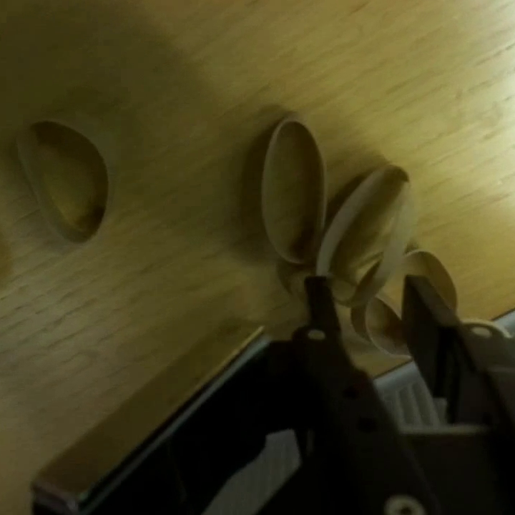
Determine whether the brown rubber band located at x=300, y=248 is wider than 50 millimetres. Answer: no
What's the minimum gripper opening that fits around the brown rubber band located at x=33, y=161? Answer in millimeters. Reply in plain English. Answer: About 31 millimetres, judging by the image.
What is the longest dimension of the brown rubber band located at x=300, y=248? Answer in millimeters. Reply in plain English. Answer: About 60 millimetres.
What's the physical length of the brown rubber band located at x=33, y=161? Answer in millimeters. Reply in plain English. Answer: Looks like 48 millimetres.
